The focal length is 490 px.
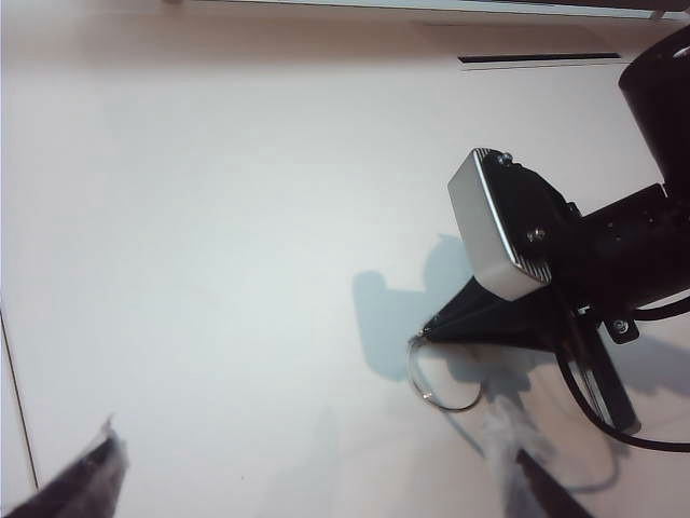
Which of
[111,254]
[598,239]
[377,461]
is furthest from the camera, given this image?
[111,254]

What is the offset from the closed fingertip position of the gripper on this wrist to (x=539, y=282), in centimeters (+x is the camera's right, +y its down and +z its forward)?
(8.9, -2.8, 11.6)

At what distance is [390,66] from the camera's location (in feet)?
1.828

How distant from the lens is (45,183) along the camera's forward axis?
1.040 feet

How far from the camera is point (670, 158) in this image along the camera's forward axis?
208 mm

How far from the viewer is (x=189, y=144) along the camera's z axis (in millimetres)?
379

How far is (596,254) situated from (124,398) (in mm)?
245

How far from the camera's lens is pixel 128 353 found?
0.262 metres

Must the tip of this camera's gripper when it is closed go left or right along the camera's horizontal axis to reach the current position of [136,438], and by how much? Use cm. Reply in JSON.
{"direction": "left", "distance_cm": 9.5}

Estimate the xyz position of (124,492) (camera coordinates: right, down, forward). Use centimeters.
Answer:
(-4.1, 4.2, 8.9)

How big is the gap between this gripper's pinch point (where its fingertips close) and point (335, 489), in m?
0.171

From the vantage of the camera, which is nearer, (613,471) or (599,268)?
(599,268)

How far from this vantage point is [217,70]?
0.453 meters

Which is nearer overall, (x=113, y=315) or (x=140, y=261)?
(x=113, y=315)

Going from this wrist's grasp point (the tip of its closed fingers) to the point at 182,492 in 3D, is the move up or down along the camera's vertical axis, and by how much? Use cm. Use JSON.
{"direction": "down", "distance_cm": 6.9}

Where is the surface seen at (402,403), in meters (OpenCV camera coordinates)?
(0.029, 0.084, 0.289)

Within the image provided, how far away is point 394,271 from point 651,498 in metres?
0.212

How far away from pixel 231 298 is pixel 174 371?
5.7 centimetres

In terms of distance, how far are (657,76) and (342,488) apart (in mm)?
232

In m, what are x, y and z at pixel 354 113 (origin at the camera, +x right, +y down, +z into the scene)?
(0.000, -0.142, 0.474)

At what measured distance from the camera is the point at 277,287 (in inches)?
12.48

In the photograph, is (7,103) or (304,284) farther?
(7,103)

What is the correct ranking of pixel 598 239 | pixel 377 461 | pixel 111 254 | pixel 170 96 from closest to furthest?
pixel 598 239, pixel 377 461, pixel 111 254, pixel 170 96

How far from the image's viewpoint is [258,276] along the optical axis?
0.318 metres

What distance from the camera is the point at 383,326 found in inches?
12.65

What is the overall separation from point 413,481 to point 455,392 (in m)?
0.064

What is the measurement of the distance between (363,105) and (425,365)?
0.286 metres
